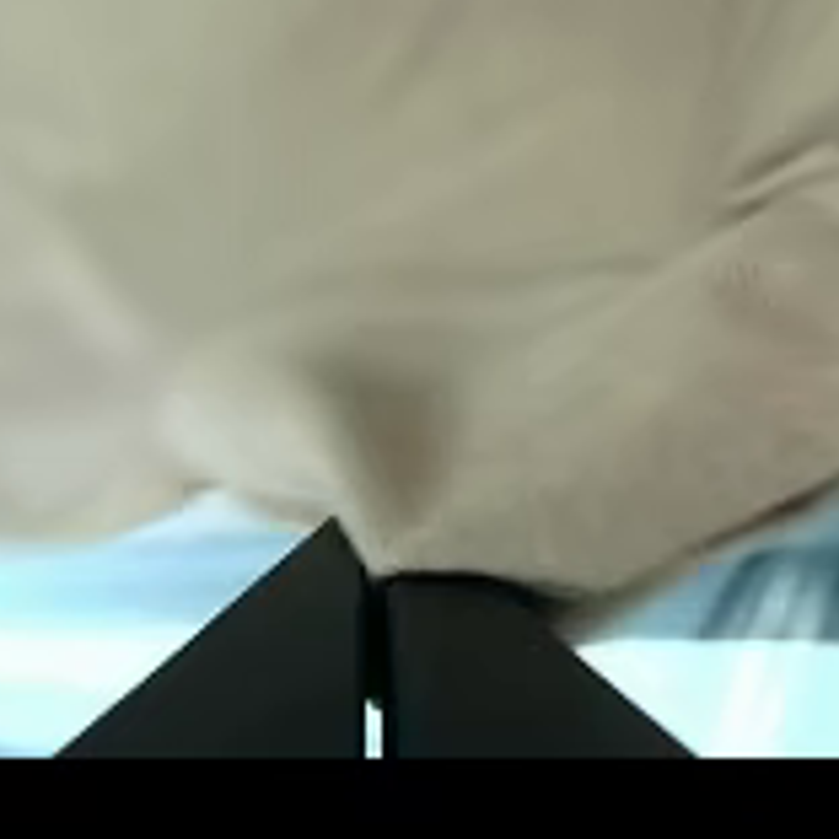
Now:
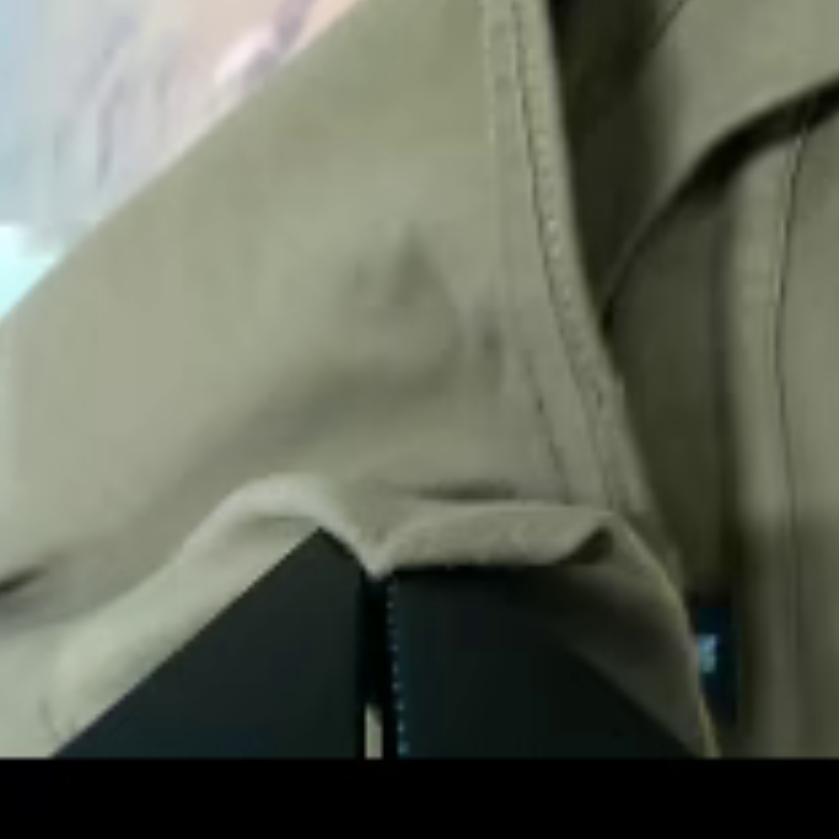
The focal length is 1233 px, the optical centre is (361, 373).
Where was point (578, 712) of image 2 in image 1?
on the gripper
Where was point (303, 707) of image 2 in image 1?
on the gripper
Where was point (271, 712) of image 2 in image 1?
on the gripper
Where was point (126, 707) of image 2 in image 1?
on the gripper
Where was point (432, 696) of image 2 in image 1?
on the gripper
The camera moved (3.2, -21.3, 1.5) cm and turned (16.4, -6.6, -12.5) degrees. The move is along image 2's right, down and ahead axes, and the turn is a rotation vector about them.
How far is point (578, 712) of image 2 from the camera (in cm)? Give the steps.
In image 1: it moves with the camera, so can't triangulate
Depth ≈ 12.9 cm
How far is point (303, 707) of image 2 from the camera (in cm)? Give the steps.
In image 1: it moves with the camera, so can't triangulate
Depth ≈ 13.1 cm
